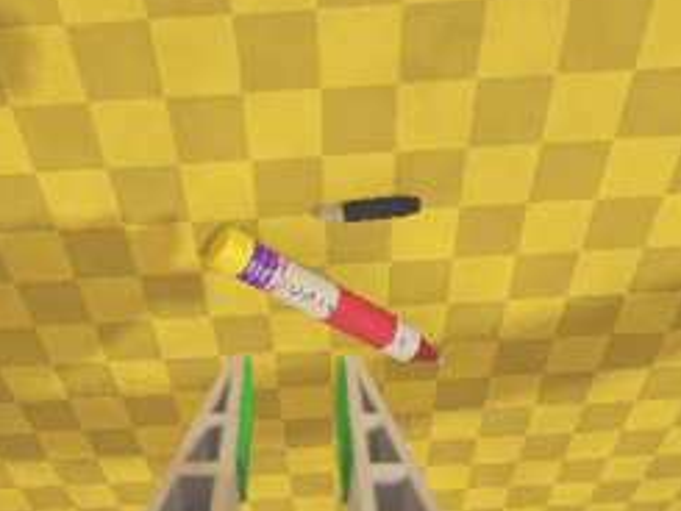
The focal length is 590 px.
(1) Check the photo: how much farther is the point at (254, 440) than the plug at (373, 209)?
A) 4.5 in
B) 9.2 in
C) 1.0 in
D) 2.2 in
Solution: A
(2) Tell me how far into the scene the marker at (318, 295) sits, measured from the camera.
A) 2.1 in
B) 22.4 in
C) 4.6 in
D) 10.2 in
Solution: D
(3) How far from the point at (148, 84) is the plug at (373, 209)?
A) 12.0 in
B) 2.3 in
C) 3.9 in
D) 6.9 in
Solution: C
(4) Tell me the distance from the camera to the point at (674, 109).
A) 4.8 in
B) 9.1 in
Solution: B
